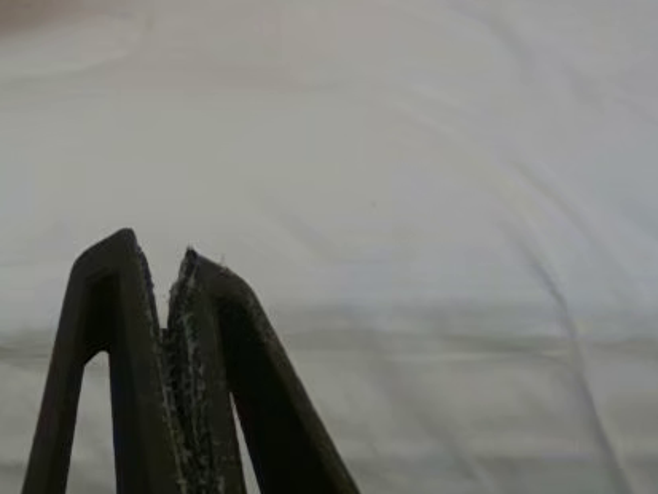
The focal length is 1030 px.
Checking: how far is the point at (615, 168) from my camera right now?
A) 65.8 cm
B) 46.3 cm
B) 46.3 cm
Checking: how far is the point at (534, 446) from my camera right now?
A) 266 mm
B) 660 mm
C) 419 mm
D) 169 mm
C) 419 mm
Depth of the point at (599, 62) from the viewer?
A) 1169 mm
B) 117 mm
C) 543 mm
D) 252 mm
C) 543 mm
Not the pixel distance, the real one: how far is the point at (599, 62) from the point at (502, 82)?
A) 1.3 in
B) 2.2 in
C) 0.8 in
B) 2.2 in
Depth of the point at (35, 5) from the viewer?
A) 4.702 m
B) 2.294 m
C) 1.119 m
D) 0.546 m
D) 0.546 m
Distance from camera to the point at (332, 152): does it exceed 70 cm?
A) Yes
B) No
B) No
